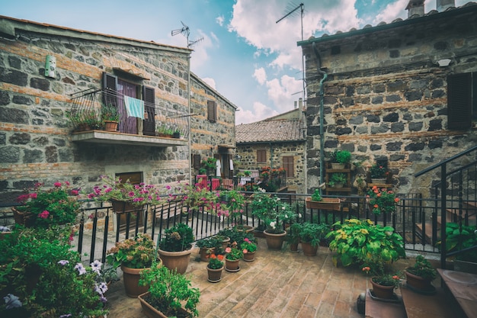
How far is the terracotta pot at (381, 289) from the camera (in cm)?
287.5
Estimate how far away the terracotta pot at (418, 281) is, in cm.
280.9
